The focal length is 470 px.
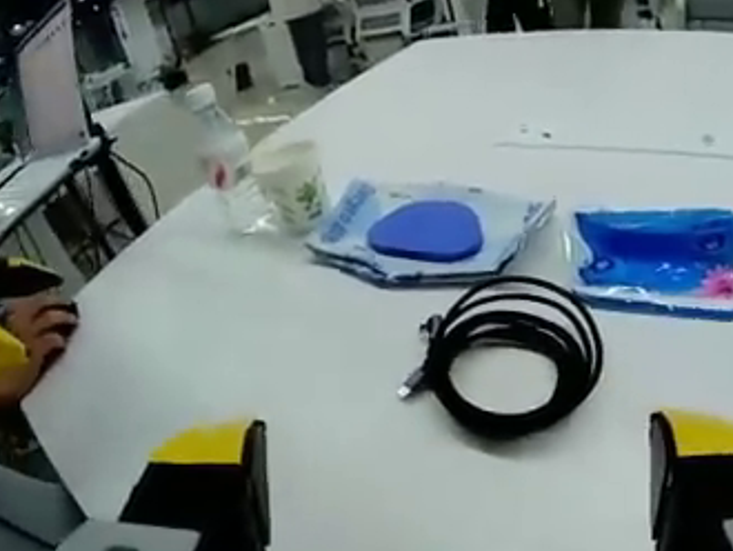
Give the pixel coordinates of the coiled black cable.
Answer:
(507, 349)

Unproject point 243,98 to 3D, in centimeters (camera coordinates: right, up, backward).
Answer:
(-132.0, 175.3, -446.6)

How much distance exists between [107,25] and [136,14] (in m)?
0.428

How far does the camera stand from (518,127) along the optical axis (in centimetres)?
55.9

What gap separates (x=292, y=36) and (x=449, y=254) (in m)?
3.781

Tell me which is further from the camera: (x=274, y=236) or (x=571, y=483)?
(x=274, y=236)

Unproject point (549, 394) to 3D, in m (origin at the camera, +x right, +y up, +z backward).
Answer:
(0.109, -0.075, -0.265)

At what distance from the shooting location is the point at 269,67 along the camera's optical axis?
4.459 m

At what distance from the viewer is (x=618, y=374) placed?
255 mm

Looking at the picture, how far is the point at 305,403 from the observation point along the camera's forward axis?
32.3 cm

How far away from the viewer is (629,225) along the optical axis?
30.0 cm

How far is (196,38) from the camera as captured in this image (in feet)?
16.282

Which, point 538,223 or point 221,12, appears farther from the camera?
point 221,12

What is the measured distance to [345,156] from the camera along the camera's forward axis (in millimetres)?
637

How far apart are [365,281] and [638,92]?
0.486m

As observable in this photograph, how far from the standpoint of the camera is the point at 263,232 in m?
0.538

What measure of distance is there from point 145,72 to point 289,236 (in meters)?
5.800

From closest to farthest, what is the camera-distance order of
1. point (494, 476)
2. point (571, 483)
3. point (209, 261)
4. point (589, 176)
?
point (571, 483) → point (494, 476) → point (589, 176) → point (209, 261)
